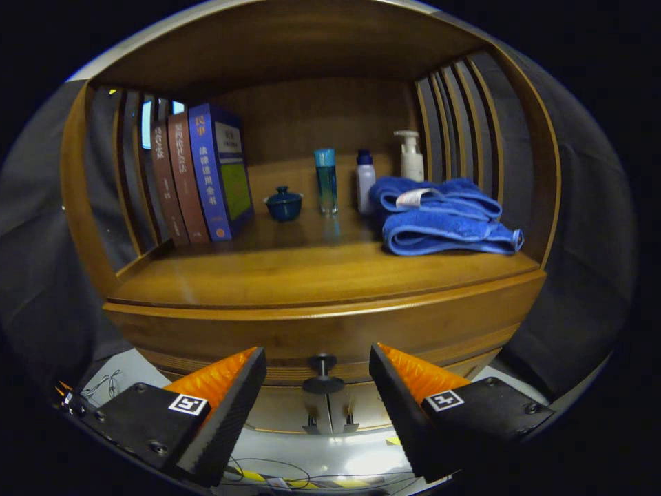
From the camera, how far is the pump bottle at 411,157? Tell me briefly.
Answer: Around 37 centimetres.
Could you figure out which of the small dark lidded cup at 283,204 and the countertop at 310,272 is farther away? Answer in a sentence.
Answer: It's the small dark lidded cup.
Estimate, in the real 3D scene, the distance from the white bottle at 365,180 to the small dark lidded cup at 283,204. Tell me briefly.
Answer: Just about 15 centimetres.
Could you estimate how far the teal bottle at 324,182 is from the camera? Tell me briefly.
Answer: 38 centimetres from the camera.
